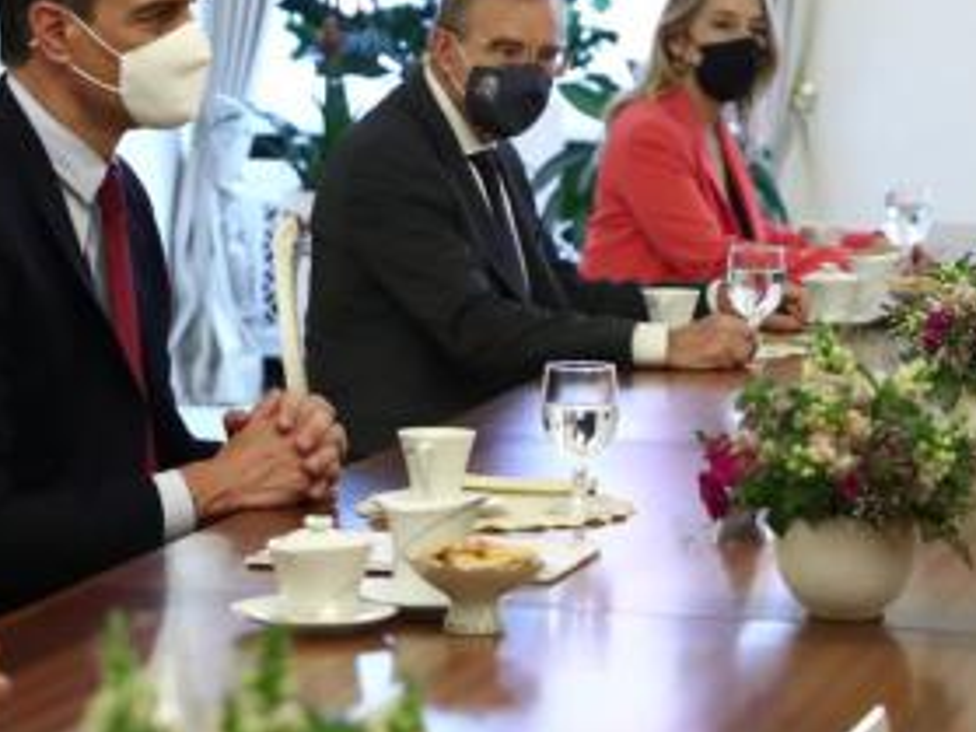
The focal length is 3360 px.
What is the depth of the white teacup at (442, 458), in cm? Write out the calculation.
Endpoints: (399, 440), (475, 440)
True size ≈ 7.5 cm
Size in the image = 475 − 399 = 76 px
Depth = focal length × true size ÷ size in the image = 3360 × 7.5 ÷ 76 = 331.6 cm
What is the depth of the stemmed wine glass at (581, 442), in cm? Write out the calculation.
Endpoints: (580, 360), (580, 526)
True size ≈ 16.2 cm
Size in the image = 526 − 360 = 166 px
Depth = focal length × true size ÷ size in the image = 3360 × 16.2 ÷ 166 = 327.9 cm
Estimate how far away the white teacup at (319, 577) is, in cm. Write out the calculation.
Endpoints: (266, 552), (371, 552)
True size ≈ 8.7 cm
Size in the image = 371 − 266 = 105 px
Depth = focal length × true size ÷ size in the image = 3360 × 8.7 ÷ 105 = 278.4 cm
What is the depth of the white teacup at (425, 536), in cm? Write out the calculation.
Endpoints: (438, 495), (438, 604)
True size ≈ 9.0 cm
Size in the image = 604 − 495 = 109 px
Depth = focal length × true size ÷ size in the image = 3360 × 9.0 ÷ 109 = 277.4 cm
